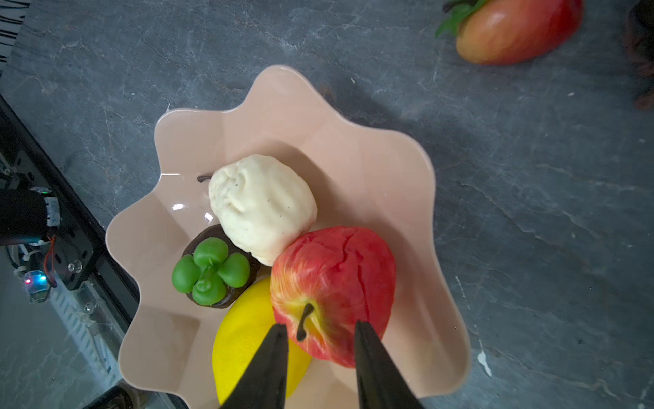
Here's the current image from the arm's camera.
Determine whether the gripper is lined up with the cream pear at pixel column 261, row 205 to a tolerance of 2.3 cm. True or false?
False.
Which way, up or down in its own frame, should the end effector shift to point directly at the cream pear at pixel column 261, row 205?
up
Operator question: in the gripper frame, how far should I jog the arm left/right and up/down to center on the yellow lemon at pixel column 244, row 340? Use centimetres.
4.6 to the left / 4.9 down
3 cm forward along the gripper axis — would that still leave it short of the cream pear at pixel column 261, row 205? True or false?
True.
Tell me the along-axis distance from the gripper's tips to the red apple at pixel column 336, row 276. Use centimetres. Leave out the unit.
2.0
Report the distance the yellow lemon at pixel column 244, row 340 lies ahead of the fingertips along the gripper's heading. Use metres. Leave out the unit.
0.030
